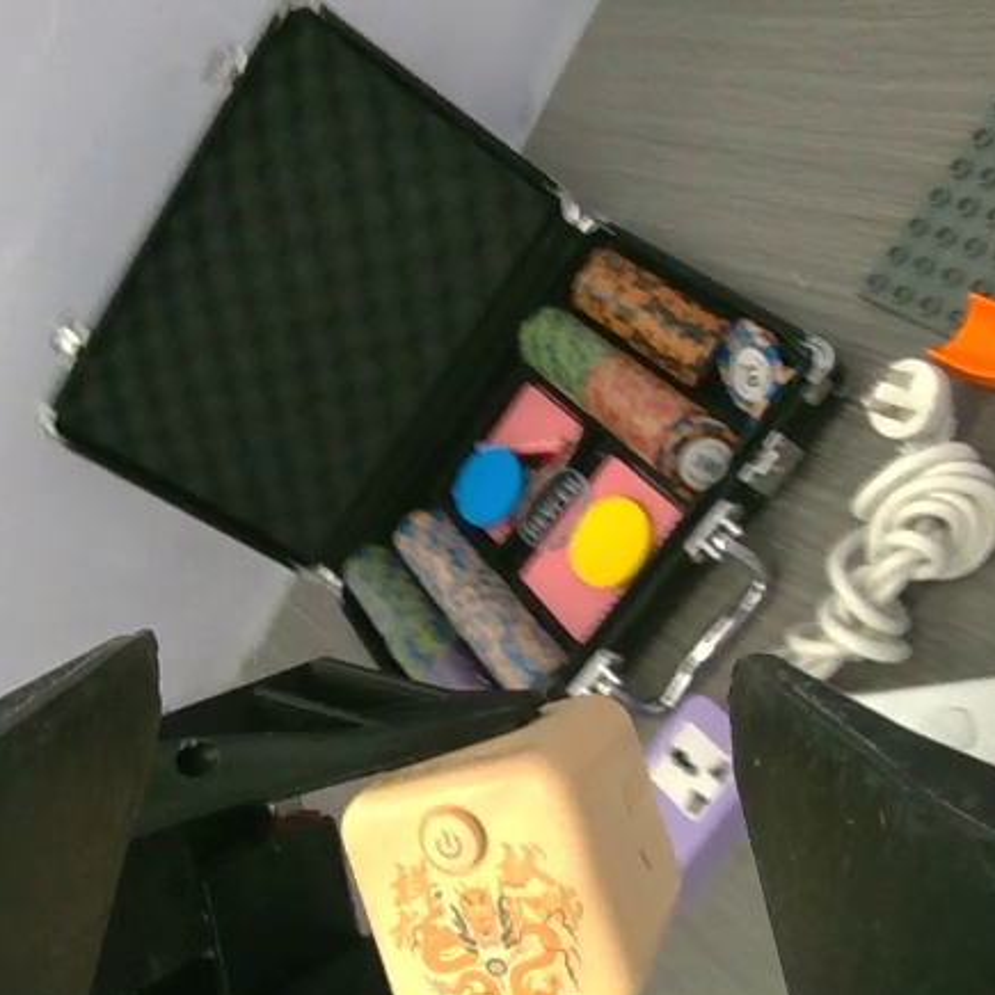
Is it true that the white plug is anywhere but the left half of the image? yes
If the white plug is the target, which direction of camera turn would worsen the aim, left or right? left
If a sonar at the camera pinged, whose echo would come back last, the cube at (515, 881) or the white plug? the white plug
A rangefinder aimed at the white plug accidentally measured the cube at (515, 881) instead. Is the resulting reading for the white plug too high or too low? too low
